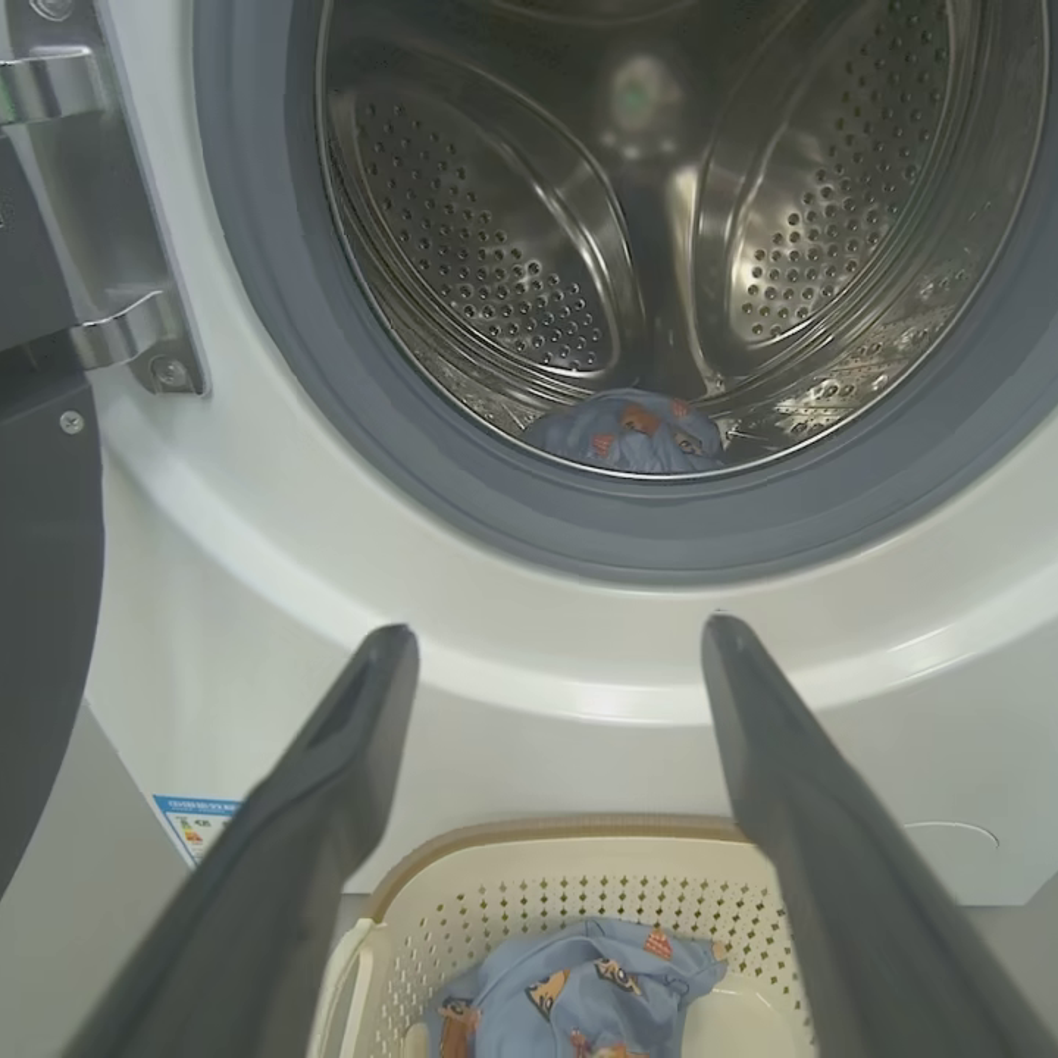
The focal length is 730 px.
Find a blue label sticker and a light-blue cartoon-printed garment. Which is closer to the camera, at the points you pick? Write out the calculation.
Blue label sticker: at (190, 825), depth: about 42.1 cm
Light-blue cartoon-printed garment: at (582, 994), depth: about 38.1 cm
Depths: 38.1 < 42.1
Closer to the camera: light-blue cartoon-printed garment
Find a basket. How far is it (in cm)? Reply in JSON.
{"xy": [497, 883], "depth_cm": 41.2}
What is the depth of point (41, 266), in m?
0.202
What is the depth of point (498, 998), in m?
0.381
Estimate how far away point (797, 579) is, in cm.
32.8
